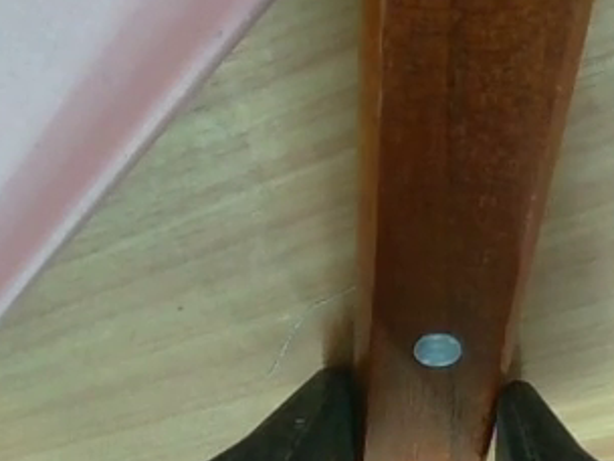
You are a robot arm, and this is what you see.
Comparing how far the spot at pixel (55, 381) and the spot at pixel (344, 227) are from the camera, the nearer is the spot at pixel (344, 227).
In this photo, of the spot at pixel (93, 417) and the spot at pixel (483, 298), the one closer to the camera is the spot at pixel (483, 298).
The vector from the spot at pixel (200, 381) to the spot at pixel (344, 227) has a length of four centimetres.
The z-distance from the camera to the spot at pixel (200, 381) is fifteen centimetres.
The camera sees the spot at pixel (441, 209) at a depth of ten centimetres.
